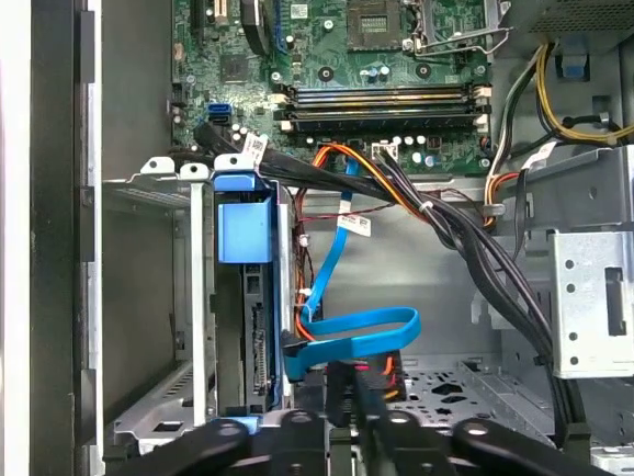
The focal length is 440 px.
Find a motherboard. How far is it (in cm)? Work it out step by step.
Location: (307, 52)
Endpoints: (174, 61), (488, 64)
Apparent size = √((488 - 174)² + (64 - 61)²) = 314 px
Physical size ≈ 24.3 cm
Distance from the camera = focal length · physical size / apparent size = 440 · 24.3 / 314 = 34.1 cm
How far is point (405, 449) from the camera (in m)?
0.10
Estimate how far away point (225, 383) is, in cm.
19.2
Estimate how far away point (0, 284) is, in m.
0.35
